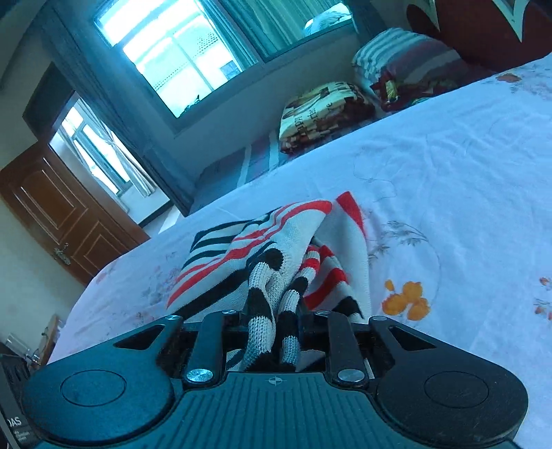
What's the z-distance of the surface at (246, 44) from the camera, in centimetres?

141.3

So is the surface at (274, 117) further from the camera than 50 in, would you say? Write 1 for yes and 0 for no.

1

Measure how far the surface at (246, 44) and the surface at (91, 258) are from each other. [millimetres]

2166

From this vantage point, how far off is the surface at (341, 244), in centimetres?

25.1

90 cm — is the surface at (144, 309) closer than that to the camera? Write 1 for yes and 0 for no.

1

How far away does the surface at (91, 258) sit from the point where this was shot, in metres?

1.894

